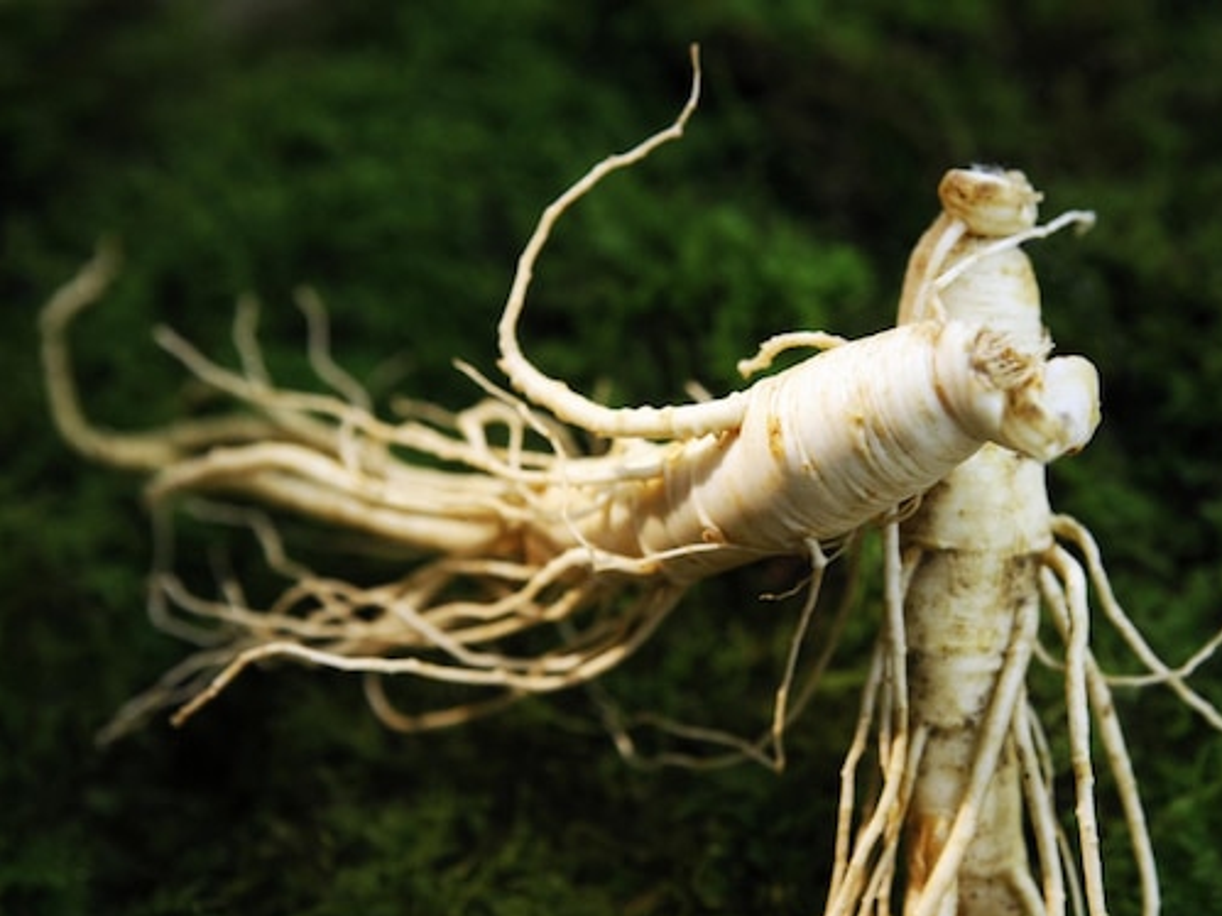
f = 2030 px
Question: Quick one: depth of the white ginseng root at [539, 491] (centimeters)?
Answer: 32.3 cm

